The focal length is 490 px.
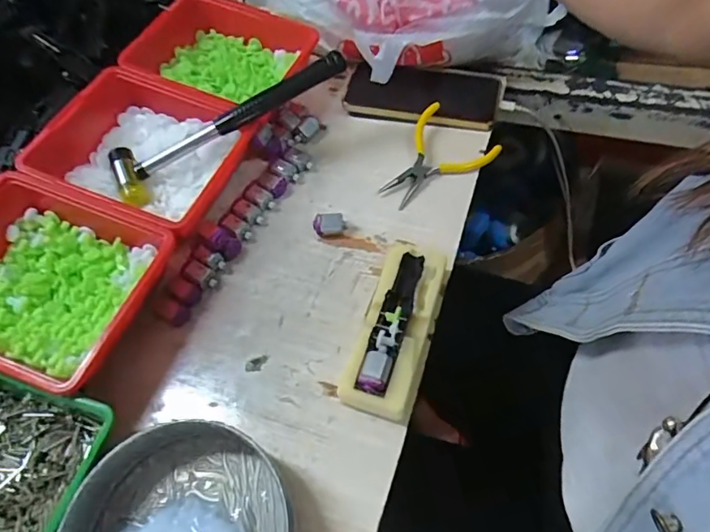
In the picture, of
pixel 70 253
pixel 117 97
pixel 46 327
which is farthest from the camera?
pixel 117 97

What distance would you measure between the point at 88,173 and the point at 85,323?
158 millimetres

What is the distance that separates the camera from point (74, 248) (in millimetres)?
418

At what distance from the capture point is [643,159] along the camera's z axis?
38.57 inches

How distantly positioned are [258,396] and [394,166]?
0.253m

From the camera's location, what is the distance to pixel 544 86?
558 millimetres

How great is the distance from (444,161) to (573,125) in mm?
196

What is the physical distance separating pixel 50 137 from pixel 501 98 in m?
0.465

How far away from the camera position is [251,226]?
453 millimetres

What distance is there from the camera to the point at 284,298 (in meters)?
0.417

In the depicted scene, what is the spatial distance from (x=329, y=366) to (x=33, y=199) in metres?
0.297

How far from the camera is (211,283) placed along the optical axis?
42.4 cm

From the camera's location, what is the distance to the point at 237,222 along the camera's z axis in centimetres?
44.6

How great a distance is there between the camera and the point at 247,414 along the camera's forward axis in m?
0.365

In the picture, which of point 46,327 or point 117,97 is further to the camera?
point 117,97

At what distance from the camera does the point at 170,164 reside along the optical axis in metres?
0.461

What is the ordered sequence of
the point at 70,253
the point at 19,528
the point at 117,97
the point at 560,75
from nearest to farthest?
the point at 19,528 → the point at 70,253 → the point at 117,97 → the point at 560,75

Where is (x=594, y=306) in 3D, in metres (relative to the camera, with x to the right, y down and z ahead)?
(0.178, 0.030, 0.360)

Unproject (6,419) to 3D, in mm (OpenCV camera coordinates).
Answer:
(-249, 110, 346)

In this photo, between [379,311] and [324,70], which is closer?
[379,311]

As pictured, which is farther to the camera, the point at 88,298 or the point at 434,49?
the point at 434,49

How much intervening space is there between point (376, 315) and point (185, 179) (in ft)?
0.755

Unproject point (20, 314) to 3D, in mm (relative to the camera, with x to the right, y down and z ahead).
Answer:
(-263, 38, 381)
